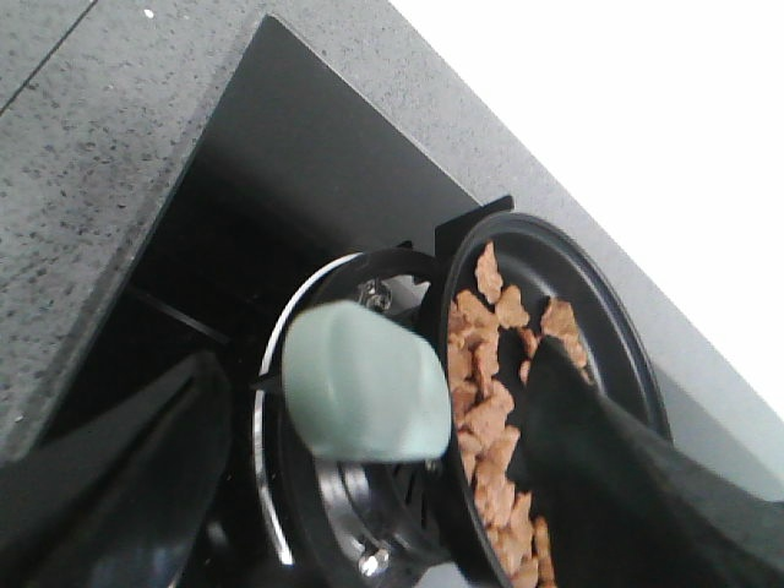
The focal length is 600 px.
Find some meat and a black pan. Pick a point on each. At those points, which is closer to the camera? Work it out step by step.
Meat: pixel (488, 278), depth ≈ 25.5 cm
Black pan: pixel (540, 260), depth ≈ 28.3 cm
Comparison: 25.5 < 28.3
Closer: meat
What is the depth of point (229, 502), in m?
0.215
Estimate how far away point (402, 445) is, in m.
0.128
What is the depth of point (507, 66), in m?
0.436
